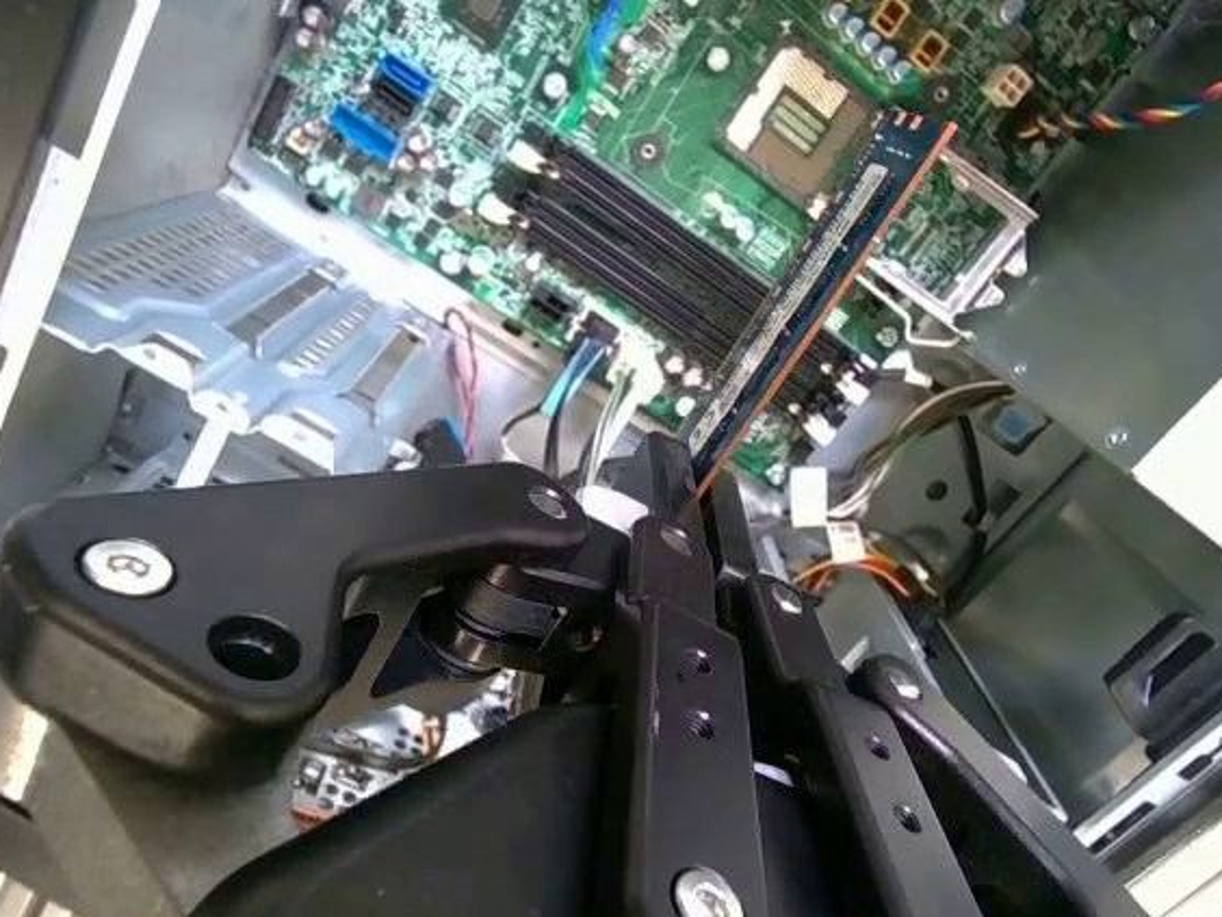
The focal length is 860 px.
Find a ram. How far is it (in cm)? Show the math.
Location: (820, 269)
Edges: (692, 452), (923, 119)
Span in pixels = sqrt((923 - 692)**2 + (452 - 119)**2) = 405 px
Physical span ~ 6.4 cm
Depth = focal length * physical span / span in pixels = 860 * 6.4 / 405 = 13.6 cm
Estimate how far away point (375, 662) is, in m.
0.098
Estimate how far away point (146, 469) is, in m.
0.346
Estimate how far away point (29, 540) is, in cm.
6.5
